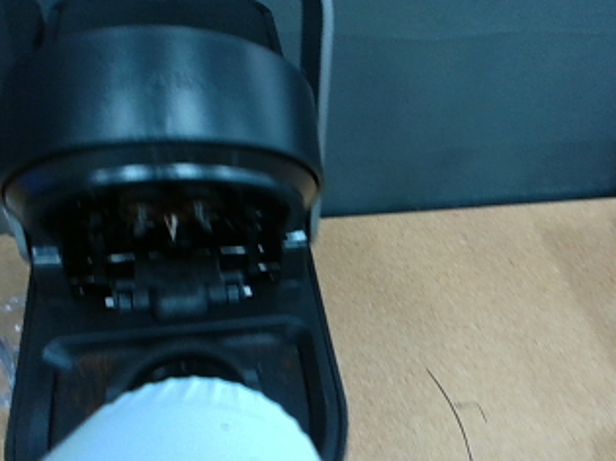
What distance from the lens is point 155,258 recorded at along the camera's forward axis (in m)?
0.240

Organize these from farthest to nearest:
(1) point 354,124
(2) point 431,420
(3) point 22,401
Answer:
(1) point 354,124
(2) point 431,420
(3) point 22,401

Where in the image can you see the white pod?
[182, 432]

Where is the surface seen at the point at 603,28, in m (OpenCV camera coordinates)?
(0.299, -0.205, 0.606)

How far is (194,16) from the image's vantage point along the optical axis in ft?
1.091

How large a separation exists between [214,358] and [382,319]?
1.187 feet

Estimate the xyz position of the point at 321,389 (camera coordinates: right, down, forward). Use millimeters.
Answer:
(5, 61, 231)

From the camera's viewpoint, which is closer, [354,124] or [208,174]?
[208,174]

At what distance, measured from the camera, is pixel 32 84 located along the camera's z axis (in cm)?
17.1

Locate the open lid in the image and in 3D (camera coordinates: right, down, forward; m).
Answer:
[163, 135], at (-0.038, -0.025, 0.159)

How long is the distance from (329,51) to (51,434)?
6.66 inches

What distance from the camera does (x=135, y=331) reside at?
23.9cm

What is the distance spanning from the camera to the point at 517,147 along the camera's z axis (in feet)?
2.251

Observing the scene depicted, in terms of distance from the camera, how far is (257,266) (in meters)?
0.266

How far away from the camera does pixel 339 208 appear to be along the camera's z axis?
0.683 meters

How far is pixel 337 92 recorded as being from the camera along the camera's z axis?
0.585 meters

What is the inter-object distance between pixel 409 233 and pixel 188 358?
0.454m

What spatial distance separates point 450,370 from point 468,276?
0.386ft

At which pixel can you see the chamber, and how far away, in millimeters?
(182, 360), 238 millimeters

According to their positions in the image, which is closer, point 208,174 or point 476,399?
point 208,174
